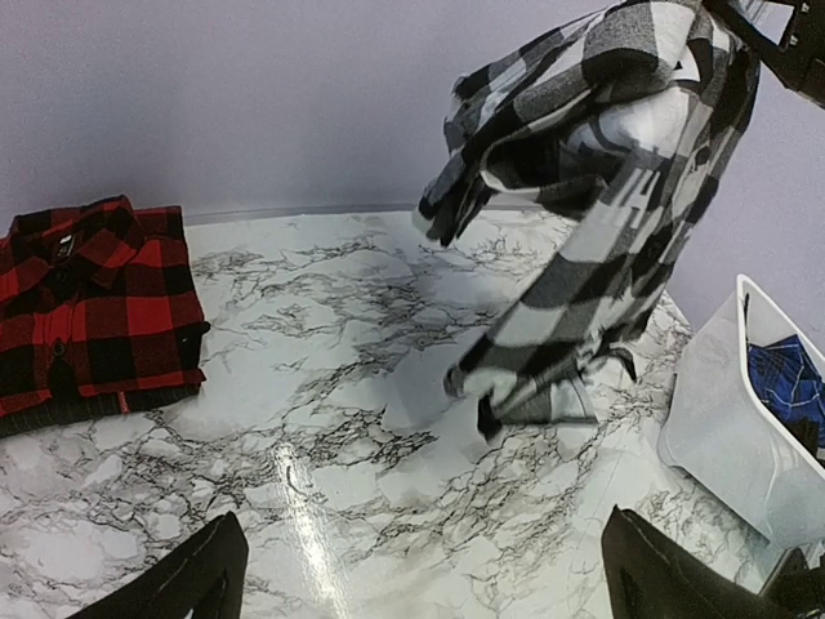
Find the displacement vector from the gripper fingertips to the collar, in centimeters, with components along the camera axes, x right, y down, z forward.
(-29.3, -13.1, 22.6)

